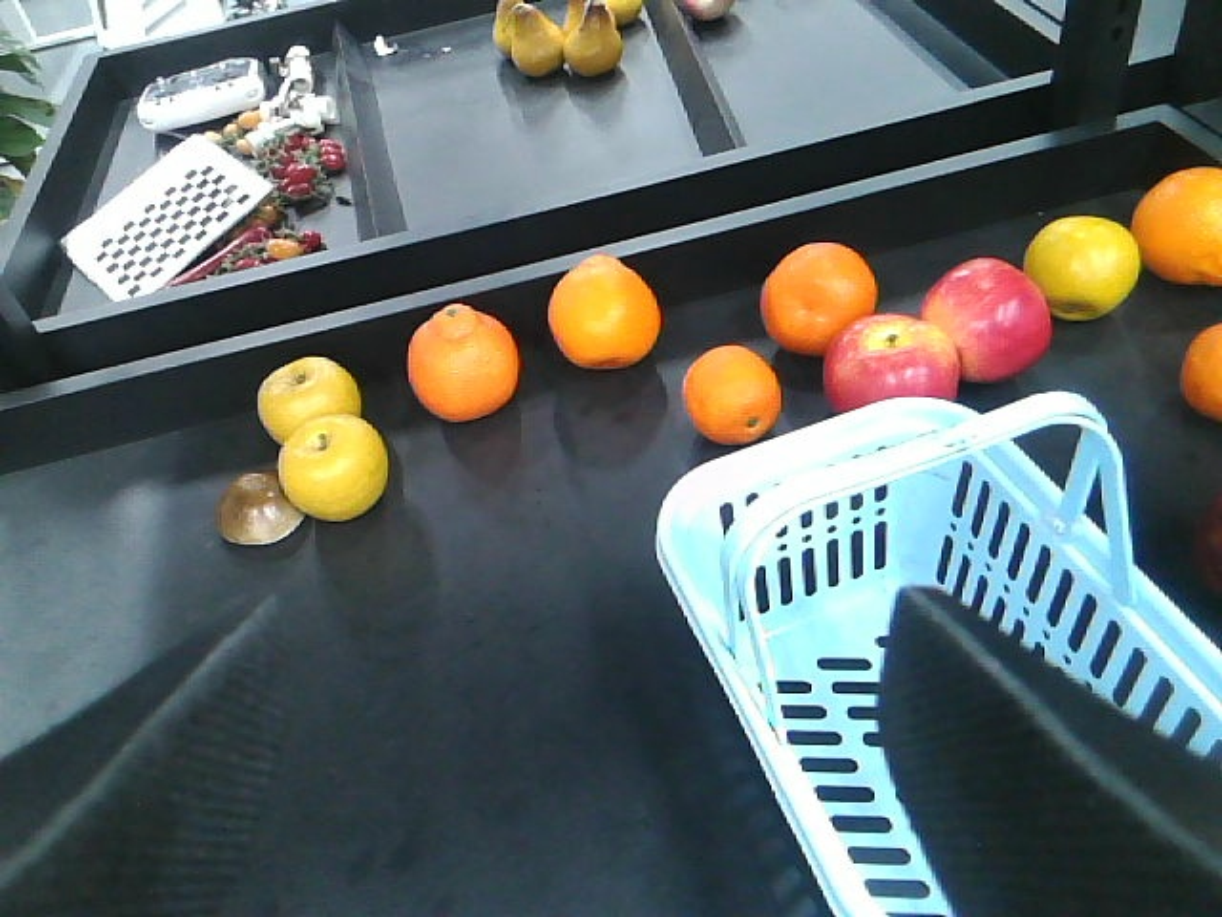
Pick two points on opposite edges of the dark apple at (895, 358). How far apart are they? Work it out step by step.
Physical size ≈ 9.0 cm
Edges: (823, 367), (956, 351)
Size in pixels = sqrt((956 - 823)^2 + (367 - 351)^2) = 134 px
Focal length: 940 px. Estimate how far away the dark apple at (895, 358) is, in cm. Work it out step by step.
Depth = focal length * physical size / size in pixels = 940 * 9.0 / 134 = 63.1 cm
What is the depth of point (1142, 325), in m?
0.754
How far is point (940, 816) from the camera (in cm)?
10.0
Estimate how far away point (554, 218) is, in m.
0.896
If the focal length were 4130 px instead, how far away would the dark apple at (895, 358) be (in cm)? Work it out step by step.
Depth = focal length * physical size / size in pixels = 4130 * 9.0 / 134 = 277.4 cm
